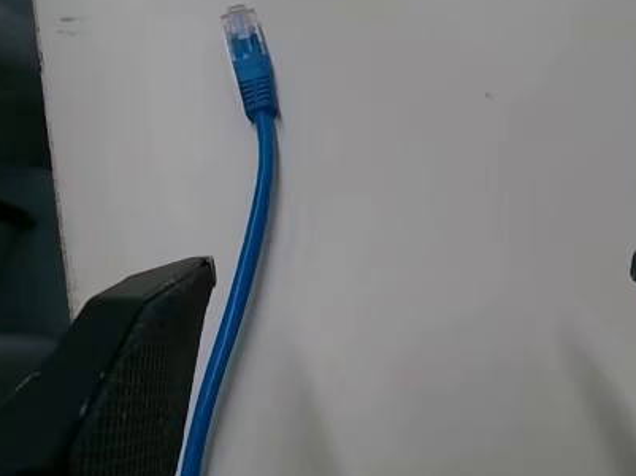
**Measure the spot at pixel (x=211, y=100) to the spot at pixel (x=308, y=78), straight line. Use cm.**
Best guess: 3.2cm.

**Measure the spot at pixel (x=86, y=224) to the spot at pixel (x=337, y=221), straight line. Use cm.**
Best guess: 7.4cm.

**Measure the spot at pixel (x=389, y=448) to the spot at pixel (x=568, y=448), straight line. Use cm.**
Best guess: 4.4cm.

